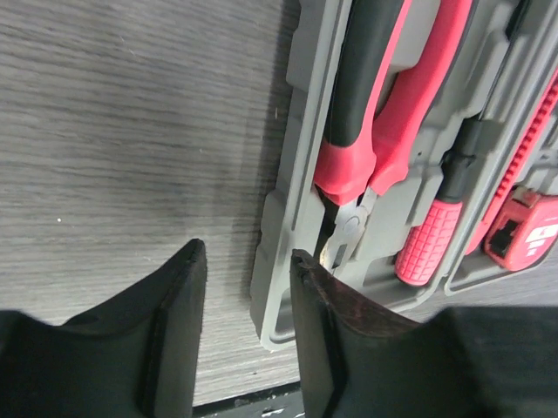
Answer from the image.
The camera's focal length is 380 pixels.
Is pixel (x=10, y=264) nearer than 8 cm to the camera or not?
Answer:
no
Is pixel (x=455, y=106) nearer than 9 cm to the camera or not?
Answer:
no
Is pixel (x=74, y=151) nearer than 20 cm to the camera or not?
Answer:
yes
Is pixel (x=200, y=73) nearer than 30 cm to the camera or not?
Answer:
yes
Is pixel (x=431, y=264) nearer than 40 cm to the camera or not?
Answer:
yes
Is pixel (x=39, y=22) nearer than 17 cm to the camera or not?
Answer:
yes
